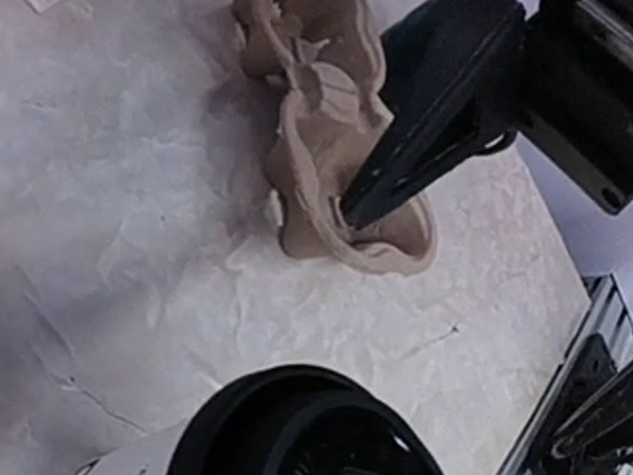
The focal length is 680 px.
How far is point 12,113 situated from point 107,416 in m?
0.14

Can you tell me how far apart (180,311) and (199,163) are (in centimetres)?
8.0

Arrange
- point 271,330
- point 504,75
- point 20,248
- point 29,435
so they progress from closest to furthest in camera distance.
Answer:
point 504,75 < point 29,435 < point 20,248 < point 271,330

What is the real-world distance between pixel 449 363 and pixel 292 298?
0.437ft

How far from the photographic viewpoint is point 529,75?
19.6 cm

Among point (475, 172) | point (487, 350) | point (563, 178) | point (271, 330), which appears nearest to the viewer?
point (271, 330)

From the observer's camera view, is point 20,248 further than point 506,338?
No

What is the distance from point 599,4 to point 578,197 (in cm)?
54.8

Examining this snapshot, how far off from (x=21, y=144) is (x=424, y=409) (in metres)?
0.27

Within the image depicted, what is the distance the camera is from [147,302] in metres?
0.28

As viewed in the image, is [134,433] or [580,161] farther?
[134,433]

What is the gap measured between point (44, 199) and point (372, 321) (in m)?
0.20

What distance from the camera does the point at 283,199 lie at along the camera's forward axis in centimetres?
35.8

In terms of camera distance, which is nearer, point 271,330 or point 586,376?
point 271,330

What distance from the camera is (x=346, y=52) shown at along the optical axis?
0.41 meters

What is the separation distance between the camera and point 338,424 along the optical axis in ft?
0.51

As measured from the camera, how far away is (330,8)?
418mm

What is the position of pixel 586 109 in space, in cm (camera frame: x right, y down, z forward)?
(8.0, -3.8, 18.7)

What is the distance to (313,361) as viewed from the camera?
1.111ft

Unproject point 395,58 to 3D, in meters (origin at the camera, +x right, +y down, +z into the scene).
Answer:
(0.056, -0.125, 0.460)

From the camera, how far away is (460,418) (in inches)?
16.15

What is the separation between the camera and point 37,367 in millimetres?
236

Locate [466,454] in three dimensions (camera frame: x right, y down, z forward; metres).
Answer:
(0.096, 0.135, 0.402)
